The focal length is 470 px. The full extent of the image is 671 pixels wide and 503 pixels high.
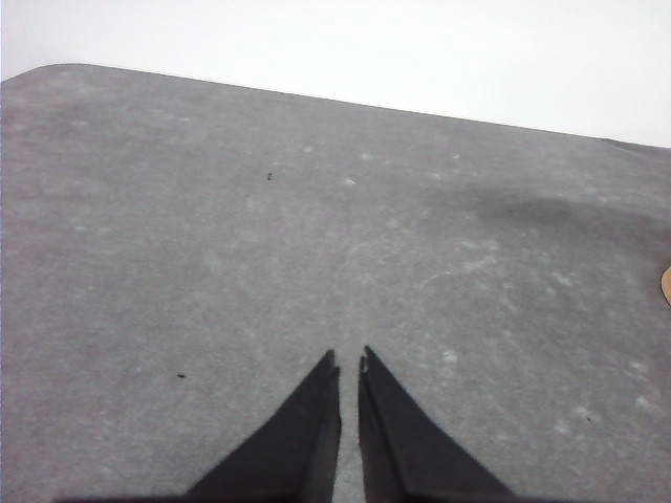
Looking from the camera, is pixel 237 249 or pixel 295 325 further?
pixel 237 249

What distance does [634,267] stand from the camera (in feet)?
1.351

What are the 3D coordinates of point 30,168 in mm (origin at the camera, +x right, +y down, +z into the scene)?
(-272, -71, 408)

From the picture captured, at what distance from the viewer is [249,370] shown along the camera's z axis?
25.9 cm

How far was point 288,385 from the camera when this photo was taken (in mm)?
254

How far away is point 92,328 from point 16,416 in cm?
6.1

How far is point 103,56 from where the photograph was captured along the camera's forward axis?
672mm

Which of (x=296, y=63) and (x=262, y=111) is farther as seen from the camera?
(x=296, y=63)

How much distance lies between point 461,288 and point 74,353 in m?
0.249

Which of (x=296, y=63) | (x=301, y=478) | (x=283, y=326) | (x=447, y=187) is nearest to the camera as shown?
(x=301, y=478)

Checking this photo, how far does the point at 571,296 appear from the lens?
0.362 meters

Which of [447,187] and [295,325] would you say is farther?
[447,187]

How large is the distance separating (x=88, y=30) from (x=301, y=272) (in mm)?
551

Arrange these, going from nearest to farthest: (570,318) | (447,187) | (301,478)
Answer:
(301,478)
(570,318)
(447,187)

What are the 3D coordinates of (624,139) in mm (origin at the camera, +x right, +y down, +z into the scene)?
(419, -169, 729)

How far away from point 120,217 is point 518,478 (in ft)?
1.046

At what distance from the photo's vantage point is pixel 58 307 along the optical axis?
27.8 centimetres

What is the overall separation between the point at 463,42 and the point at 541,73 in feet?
0.401

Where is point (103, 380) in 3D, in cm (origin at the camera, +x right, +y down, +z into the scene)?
(-12.3, 6.5, 24.0)

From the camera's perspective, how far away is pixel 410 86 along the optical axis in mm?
689

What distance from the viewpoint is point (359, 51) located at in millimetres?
665

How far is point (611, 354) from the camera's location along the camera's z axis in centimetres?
31.3

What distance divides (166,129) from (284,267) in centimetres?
27.6
